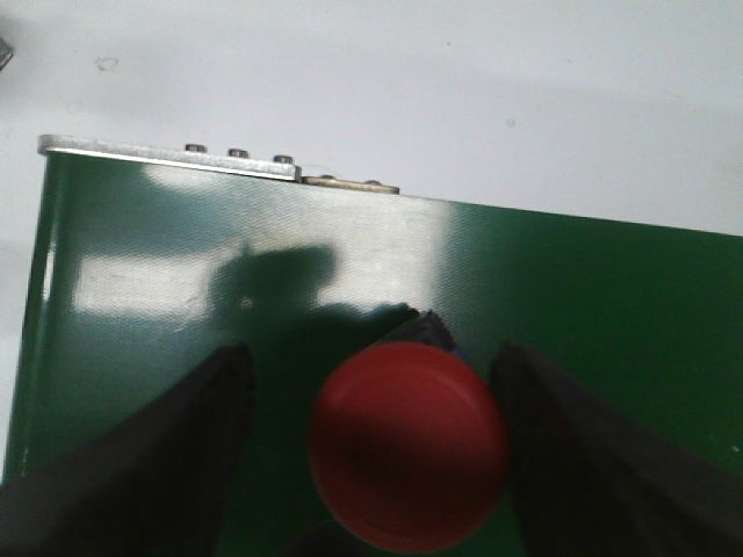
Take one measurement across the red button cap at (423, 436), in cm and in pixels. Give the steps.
True size ≈ 3.8 cm
Endpoints: (323, 500), (491, 395)
Size in pixels = √((491 - 323)² + (500 - 395)²) = 198 px
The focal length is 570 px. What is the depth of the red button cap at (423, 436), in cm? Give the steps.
Depth = focal length × true size / size in pixels = 570 × 3.8 / 198 = 10.9 cm
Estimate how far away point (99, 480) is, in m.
0.069
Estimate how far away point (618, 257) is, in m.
0.198
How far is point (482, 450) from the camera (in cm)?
10.6
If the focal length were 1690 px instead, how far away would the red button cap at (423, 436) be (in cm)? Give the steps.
Depth = focal length × true size / size in pixels = 1690 × 3.8 / 198 = 32.4 cm
